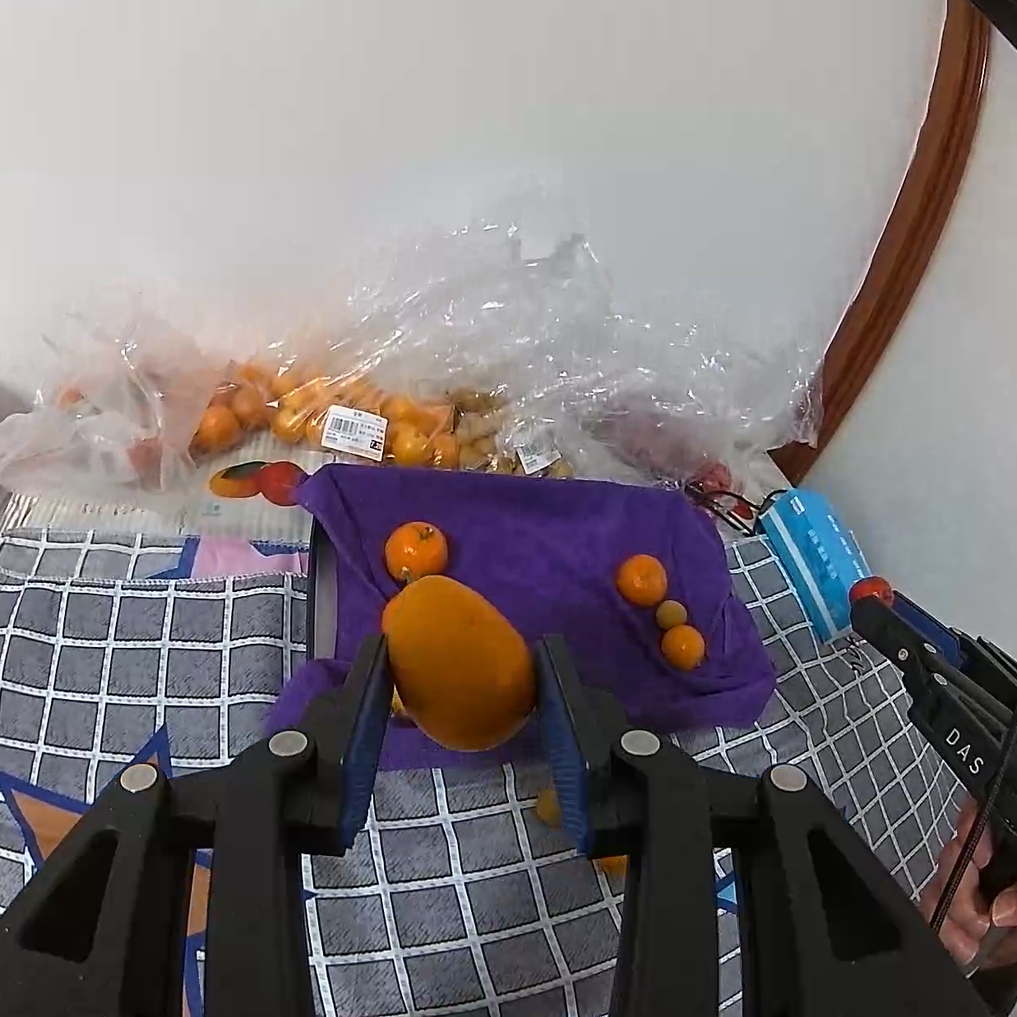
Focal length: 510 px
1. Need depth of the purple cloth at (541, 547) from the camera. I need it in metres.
0.400
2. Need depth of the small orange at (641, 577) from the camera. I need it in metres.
0.369
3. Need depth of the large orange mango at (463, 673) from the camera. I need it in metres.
0.105
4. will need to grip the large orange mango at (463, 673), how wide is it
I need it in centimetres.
4.2
